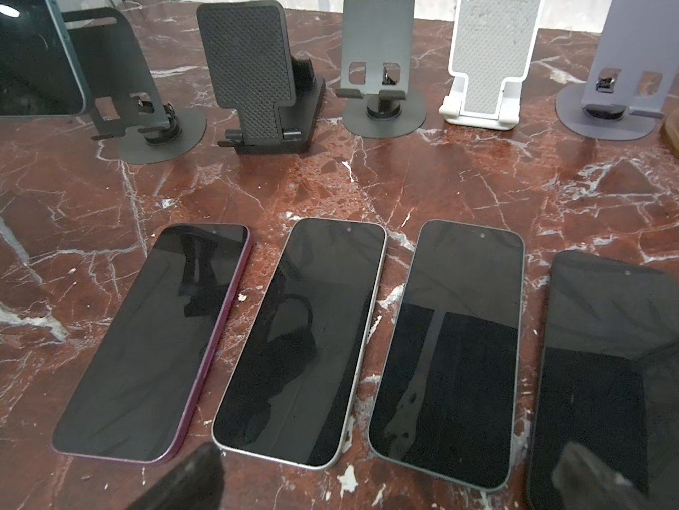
Looking through the wrist camera, the vertical separation between the gripper's forward line and the phone stand near (607,107) is 2.8 inches up.
The side-to-side move that centers the gripper on the black stand near (266,84) is 3.7 inches to the left.
Taken left-right from the claw, the phone stand near (607,107) is located 7.0 inches to the right.
The depth of the phone stand near (607,107) is 10.4 inches.
